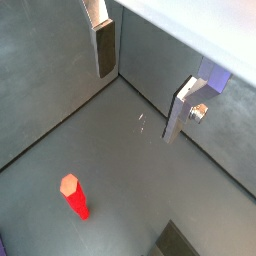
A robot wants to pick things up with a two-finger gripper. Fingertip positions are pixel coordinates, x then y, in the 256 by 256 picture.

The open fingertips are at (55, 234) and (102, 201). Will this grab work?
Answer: No

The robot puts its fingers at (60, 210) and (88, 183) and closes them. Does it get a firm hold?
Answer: Yes

